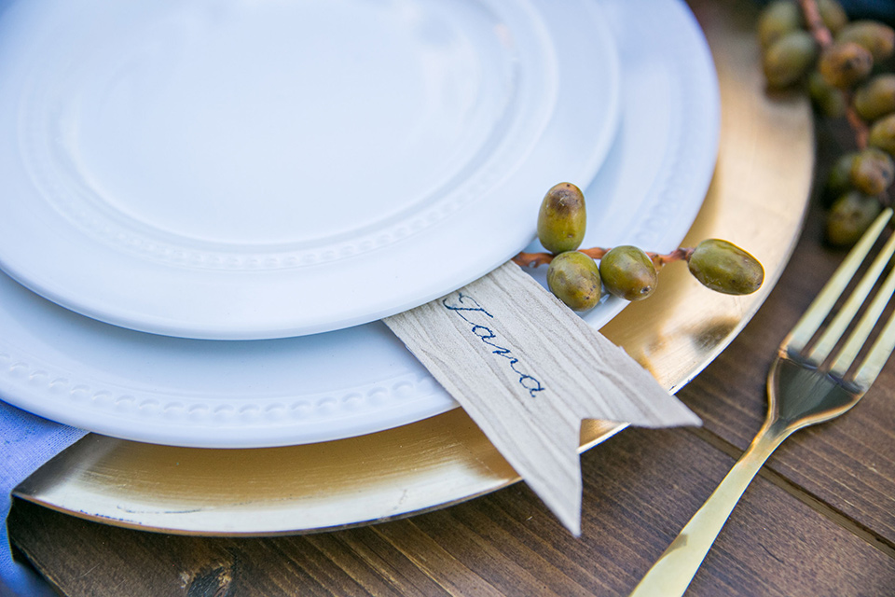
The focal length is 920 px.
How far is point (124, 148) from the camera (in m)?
0.320
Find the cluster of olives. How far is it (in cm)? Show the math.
Position in the image: (626, 259)
Endpoints: (541, 242), (761, 282)
Apparent size = √((761 - 541)² + (282 - 242)²) = 224 px
Actual size ≈ 6.6 cm
Distance = focal length · actual size / apparent size = 920 · 6.6 / 224 = 27.1 cm
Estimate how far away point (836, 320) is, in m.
0.308
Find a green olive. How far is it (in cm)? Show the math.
Position in the image: (725, 268)
Endpoints: (691, 255), (762, 282)
Apparent size = √((762 - 691)² + (282 - 255)²) = 76 px
Actual size ≈ 2.3 cm
Distance = focal length · actual size / apparent size = 920 · 2.3 / 76 = 27.8 cm
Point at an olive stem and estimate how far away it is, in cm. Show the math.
Position in the image: (598, 256)
Endpoints: (513, 259), (692, 254)
Apparent size = √((692 - 513)² + (259 - 254)²) = 179 px
Actual size ≈ 5.5 cm
Distance = focal length · actual size / apparent size = 920 · 5.5 / 179 = 28.3 cm
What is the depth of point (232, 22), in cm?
36.4
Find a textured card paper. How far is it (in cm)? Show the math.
Position in the image: (532, 377)
Endpoints: (432, 301), (697, 424)
Apparent size = √((697 - 432)² + (424 - 301)²) = 292 px
Actual size ≈ 8.2 cm
Distance = focal length · actual size / apparent size = 920 · 8.2 / 292 = 25.8 cm
